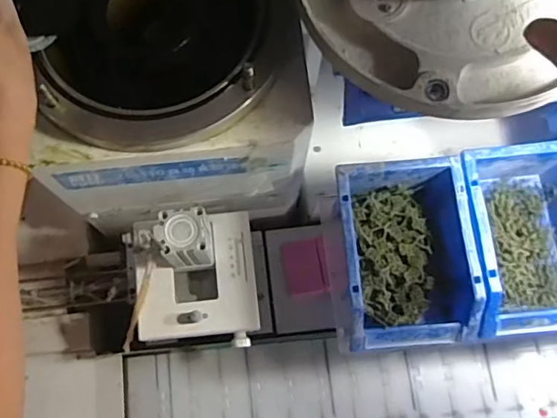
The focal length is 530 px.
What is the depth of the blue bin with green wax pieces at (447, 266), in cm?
53.6
